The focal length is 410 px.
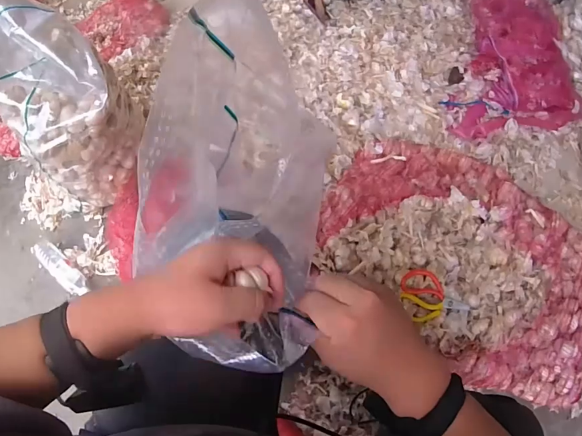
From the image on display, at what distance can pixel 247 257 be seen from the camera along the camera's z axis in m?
0.32

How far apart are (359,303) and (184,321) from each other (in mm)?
136

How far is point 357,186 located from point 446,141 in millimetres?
342

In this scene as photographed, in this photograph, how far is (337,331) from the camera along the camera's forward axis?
0.32 meters

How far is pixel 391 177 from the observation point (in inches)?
38.40

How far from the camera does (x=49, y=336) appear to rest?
255 mm

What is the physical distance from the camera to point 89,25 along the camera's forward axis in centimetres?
135.8

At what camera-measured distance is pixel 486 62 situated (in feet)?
3.66

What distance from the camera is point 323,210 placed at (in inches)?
35.32

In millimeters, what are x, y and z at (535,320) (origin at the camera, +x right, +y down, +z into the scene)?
(538, 210, 743)

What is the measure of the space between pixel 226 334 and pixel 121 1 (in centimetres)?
159.7

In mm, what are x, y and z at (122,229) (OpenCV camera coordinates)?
(-413, 30, 949)

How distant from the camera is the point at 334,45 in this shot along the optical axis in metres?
1.18

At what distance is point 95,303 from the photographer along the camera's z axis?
26.9 centimetres

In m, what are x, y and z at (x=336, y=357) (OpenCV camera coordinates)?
(0.041, 0.112, 0.322)

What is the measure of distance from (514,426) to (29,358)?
0.53 meters
